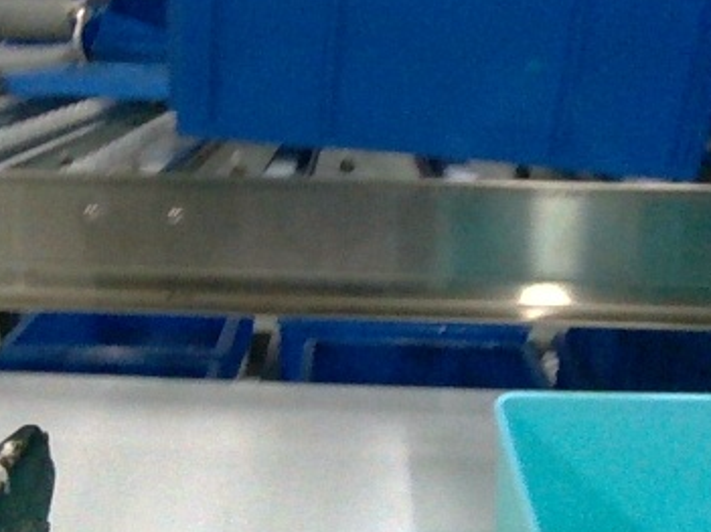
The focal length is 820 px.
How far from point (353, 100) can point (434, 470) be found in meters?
0.305

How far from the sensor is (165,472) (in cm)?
53.5

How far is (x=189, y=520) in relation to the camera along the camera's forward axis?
19.51 inches

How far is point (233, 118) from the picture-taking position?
0.675 m

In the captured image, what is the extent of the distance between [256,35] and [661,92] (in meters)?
0.324

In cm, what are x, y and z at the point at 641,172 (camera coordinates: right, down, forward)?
(23.4, -7.7, 68.3)

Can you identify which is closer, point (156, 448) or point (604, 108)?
point (156, 448)

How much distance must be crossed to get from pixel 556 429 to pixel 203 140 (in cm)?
38.9

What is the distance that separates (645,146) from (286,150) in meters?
0.296

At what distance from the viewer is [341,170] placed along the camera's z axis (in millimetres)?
690

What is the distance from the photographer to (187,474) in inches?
21.00

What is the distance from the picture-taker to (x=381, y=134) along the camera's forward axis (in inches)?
26.78

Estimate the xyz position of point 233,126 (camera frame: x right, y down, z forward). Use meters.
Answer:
(-0.102, -0.116, 0.678)

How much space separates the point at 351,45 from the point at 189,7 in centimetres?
13.1

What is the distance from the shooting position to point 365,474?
1.754 feet

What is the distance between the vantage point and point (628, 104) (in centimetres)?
66.1

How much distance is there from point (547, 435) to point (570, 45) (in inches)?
13.11

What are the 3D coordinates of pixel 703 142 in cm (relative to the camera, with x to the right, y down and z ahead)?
(28.1, -10.0, 67.1)

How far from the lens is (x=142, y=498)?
1.678ft
